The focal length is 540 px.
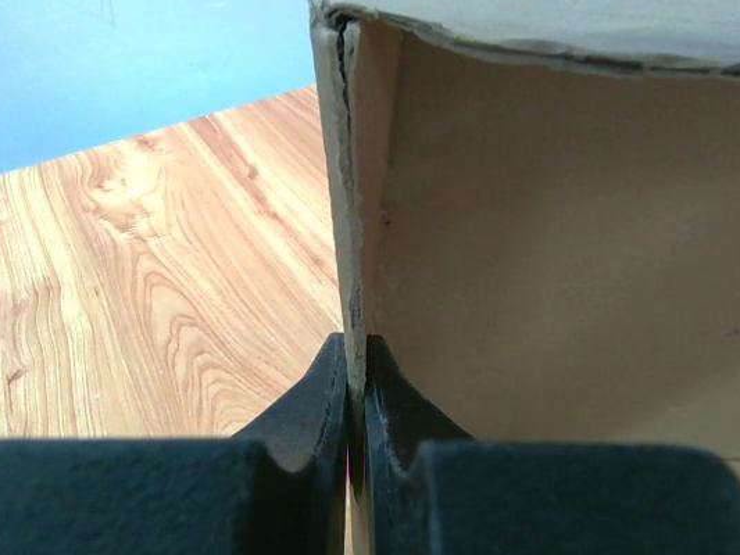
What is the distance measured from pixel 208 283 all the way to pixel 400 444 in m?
0.244

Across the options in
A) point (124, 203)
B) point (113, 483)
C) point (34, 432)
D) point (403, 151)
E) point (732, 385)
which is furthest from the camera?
point (124, 203)

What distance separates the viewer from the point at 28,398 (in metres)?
0.246

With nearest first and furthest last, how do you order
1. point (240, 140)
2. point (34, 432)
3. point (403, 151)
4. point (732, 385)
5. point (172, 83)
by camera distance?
point (403, 151) < point (732, 385) < point (34, 432) < point (240, 140) < point (172, 83)

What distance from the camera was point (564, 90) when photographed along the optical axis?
0.129 meters

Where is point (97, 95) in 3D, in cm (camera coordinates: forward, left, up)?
(44.7, 22.9, 15.4)

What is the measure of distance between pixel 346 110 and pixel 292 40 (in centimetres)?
49.6

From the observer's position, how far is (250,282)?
0.982 feet

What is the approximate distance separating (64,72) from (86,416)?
320mm

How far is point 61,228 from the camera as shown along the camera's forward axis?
0.342 m

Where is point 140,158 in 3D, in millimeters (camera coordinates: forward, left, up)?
(404, 174, 90)

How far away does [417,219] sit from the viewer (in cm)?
14.1

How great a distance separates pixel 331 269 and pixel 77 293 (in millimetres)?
143

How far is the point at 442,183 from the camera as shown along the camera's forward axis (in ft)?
0.451

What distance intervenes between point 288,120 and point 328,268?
0.191 metres

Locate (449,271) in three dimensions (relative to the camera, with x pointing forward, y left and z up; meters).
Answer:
(0.147, -0.021, 0.002)

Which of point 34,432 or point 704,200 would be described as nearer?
point 704,200

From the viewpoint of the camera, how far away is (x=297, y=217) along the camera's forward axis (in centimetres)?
34.4

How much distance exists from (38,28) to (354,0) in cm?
44.9

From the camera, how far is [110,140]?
0.463 metres

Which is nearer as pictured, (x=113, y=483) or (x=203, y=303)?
(x=113, y=483)

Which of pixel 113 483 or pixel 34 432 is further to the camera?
pixel 34 432

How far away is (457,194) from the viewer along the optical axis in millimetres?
139
